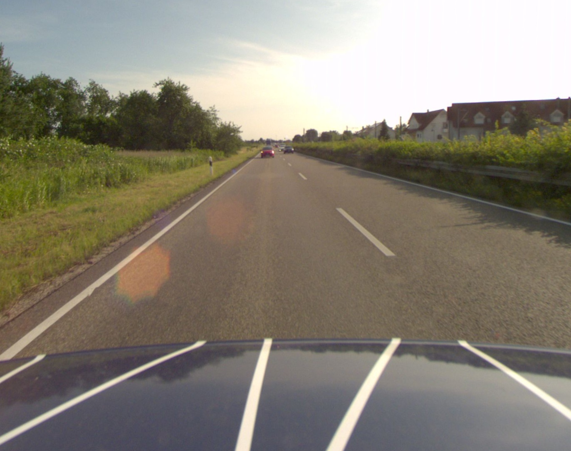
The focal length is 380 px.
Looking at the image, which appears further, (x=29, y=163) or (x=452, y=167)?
(x=29, y=163)

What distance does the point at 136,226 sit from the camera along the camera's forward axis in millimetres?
8131

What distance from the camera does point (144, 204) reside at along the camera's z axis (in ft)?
36.4

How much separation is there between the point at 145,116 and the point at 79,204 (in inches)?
1684

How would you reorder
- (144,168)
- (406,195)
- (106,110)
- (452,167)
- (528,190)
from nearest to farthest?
1. (528,190)
2. (406,195)
3. (452,167)
4. (144,168)
5. (106,110)

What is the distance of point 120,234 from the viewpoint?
7403 millimetres

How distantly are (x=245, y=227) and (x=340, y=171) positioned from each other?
15004mm

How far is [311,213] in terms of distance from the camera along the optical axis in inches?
370

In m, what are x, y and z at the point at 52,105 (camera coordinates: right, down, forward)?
(-33.16, -16.74, 49.92)

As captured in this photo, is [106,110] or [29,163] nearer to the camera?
[29,163]

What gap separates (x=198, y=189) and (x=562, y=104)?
294ft

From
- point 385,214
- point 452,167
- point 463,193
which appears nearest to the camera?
point 385,214

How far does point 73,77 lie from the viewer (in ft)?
169

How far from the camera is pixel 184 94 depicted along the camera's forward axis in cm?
4996

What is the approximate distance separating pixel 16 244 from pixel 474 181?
12.1m

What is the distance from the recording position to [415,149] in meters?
17.6

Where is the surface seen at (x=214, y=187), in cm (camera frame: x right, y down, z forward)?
(-300, -160, 1559)

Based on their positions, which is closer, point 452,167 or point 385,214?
point 385,214

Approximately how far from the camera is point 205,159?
41069 millimetres

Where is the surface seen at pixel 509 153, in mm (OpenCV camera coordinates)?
(6436, -2126, 11048)

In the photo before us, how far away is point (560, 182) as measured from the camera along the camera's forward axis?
8431 mm

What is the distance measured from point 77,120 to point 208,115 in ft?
64.1

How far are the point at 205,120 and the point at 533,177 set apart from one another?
152 feet
